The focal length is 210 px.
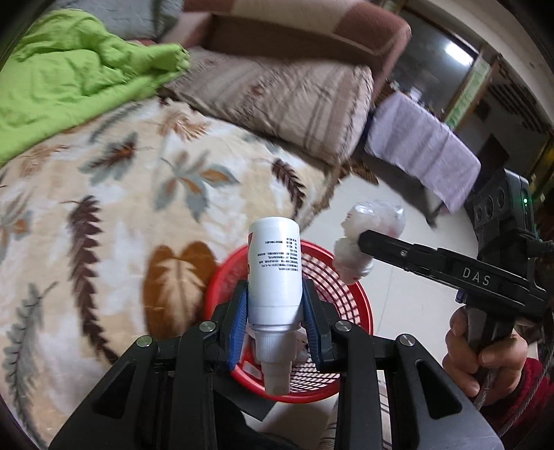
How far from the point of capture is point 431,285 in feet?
3.33

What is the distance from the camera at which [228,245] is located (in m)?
0.27

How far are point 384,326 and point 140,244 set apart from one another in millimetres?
927

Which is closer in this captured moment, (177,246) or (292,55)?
(177,246)

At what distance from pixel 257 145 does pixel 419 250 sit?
39.5 cm

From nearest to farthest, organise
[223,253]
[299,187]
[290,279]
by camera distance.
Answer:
[290,279] < [223,253] < [299,187]

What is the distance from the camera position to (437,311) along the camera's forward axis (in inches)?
35.73

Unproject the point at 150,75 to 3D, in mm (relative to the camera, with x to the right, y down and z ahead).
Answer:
(-382, -470, 430)

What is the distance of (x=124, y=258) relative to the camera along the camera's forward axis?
0.637 feet

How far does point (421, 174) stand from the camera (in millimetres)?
1434

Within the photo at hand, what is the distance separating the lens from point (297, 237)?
0.12 meters

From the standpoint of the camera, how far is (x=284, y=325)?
9.6cm

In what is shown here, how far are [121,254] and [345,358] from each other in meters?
0.24

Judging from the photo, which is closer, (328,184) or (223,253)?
(223,253)

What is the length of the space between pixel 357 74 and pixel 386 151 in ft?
4.30

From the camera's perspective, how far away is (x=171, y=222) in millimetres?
249

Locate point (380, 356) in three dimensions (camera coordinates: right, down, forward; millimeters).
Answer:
(38, 46, 62)

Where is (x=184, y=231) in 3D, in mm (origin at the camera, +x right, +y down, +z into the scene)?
(-115, 1, 250)

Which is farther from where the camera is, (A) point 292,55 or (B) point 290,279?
(A) point 292,55

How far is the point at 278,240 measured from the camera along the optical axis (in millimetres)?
112

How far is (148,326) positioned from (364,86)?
63.0cm

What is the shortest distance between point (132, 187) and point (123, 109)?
0.37m

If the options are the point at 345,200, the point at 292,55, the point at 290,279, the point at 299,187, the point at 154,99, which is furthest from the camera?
the point at 345,200
